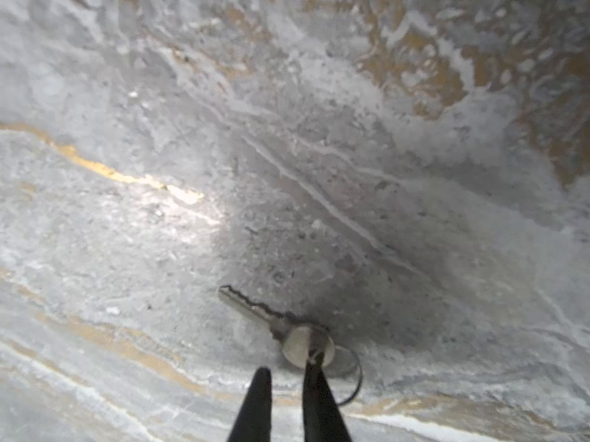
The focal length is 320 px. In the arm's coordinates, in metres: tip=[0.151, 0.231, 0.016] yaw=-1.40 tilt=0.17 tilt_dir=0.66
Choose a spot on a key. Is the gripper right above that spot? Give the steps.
Key: at (265, 315)
Spot straight below the gripper: (287, 360)
Error right in the image ~ -0.006 m
Error up in the image ~ 0.015 m
Image right, in the arm's axes = (cos(yaw), sin(yaw)) = (cos(-1.40), sin(-1.40)) = (0.170, -0.985)
Image up, in the arm's axes = (-sin(yaw), cos(yaw)) = (0.985, 0.170)
Move = error right * image right + error up * image up = -0.006 * (0.170, -0.985) + 0.015 * (0.985, 0.170) = (0.014, 0.008) m
Target = tip + move = (0.151, 0.231) + (0.014, 0.008) = (0.165, 0.239) m
Distance to move = sqrt(0.014**2 + 0.008**2) = 0.016 m
Lined up (within 0.02 m)? 0.016 < 0.02, so yes
